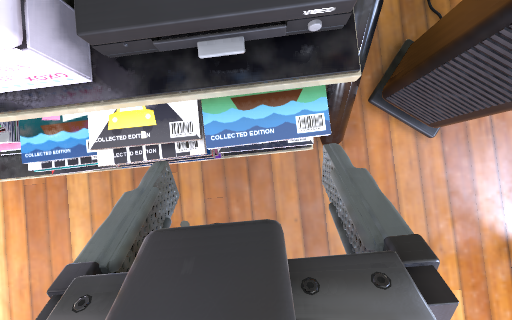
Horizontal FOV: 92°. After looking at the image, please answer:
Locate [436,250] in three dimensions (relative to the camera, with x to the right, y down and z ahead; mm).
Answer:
(436, 218, 596)

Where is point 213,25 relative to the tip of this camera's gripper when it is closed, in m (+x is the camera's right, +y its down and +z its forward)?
(-0.036, -0.140, 0.086)

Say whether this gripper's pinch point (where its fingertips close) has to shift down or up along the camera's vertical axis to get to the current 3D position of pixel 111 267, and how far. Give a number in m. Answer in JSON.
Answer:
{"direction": "down", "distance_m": 0.032}

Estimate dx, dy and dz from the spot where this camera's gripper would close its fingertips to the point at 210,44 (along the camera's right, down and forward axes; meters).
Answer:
(-0.042, -0.129, 0.102)

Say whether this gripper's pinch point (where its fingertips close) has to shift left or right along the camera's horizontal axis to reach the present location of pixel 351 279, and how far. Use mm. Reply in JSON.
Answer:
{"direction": "right", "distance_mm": 30}

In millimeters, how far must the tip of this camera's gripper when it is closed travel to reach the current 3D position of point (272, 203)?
476

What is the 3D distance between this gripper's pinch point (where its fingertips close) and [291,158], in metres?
0.473

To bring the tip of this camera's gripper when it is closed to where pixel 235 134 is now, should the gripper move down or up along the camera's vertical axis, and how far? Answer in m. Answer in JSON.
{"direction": "up", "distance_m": 0.042}

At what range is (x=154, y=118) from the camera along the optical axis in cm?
36.5

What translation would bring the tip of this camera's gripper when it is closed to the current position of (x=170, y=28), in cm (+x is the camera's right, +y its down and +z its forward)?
(-7.8, -13.6, 8.3)

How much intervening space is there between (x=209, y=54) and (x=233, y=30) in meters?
0.036

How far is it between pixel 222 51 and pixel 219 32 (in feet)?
0.060

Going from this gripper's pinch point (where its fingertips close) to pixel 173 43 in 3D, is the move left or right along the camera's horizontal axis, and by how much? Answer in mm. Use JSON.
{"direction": "left", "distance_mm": 81}

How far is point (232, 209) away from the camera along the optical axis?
0.625 metres

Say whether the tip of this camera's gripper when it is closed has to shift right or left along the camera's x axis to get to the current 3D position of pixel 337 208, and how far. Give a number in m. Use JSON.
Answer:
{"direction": "right", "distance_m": 0.048}

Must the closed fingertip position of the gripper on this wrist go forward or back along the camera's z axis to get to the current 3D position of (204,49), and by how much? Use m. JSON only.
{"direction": "forward", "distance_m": 0.102}

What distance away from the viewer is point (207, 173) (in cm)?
63.1

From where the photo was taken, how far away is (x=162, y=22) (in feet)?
0.766

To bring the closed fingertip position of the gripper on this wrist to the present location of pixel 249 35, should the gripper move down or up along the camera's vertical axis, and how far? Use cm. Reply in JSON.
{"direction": "up", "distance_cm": 13.8}

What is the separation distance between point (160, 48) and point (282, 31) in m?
0.132
